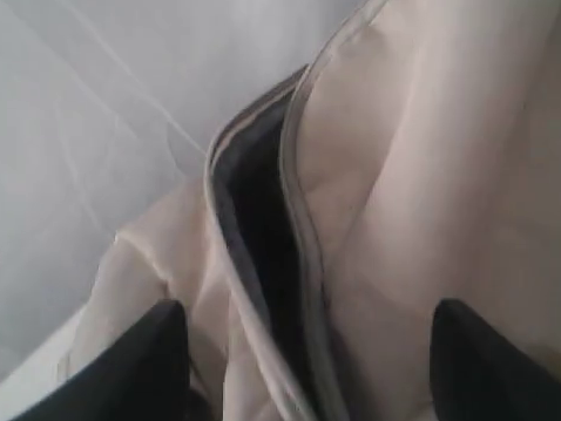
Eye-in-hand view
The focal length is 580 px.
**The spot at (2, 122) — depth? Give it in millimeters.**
489

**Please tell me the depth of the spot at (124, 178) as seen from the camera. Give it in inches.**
23.2

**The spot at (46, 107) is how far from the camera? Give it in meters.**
0.505

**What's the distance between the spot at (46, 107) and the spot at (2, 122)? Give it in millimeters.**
36

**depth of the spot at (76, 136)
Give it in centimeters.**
53.5

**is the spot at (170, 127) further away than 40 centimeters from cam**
yep

